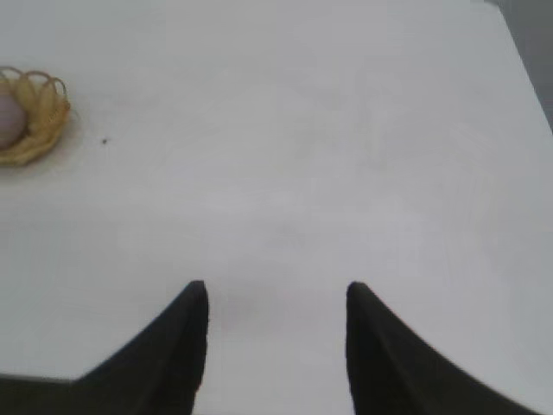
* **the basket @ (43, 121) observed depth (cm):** 43.2
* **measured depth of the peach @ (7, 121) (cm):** 40.9
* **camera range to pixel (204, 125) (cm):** 46.2
